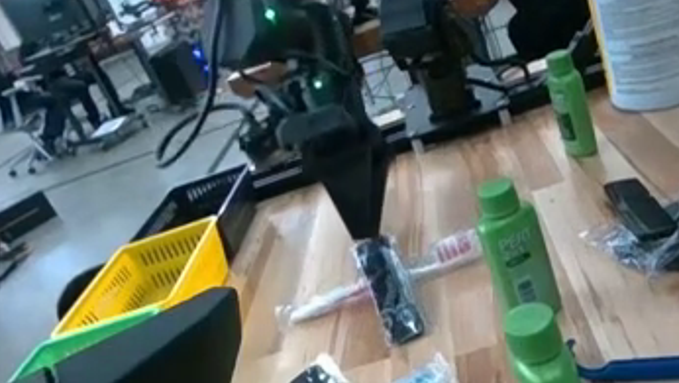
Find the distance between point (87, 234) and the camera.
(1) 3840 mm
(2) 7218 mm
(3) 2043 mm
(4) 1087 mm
(1)

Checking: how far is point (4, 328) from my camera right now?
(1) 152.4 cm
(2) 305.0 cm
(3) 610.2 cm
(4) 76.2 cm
(2)

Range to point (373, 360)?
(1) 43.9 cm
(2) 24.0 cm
(1)

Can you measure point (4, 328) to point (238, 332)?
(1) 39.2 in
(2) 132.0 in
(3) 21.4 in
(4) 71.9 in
(2)

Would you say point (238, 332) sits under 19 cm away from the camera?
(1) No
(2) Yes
(2)

